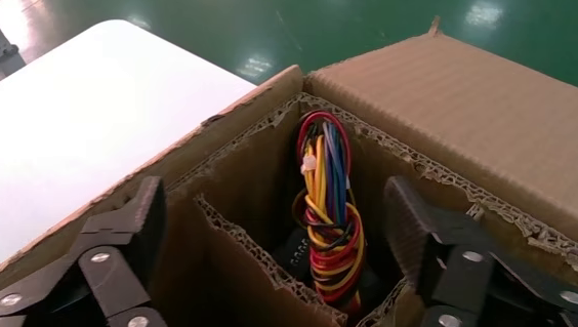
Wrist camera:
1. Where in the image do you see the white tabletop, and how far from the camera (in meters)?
(11, 162), 0.596m
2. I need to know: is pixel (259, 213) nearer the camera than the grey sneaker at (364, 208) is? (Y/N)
no grey sneaker in this image
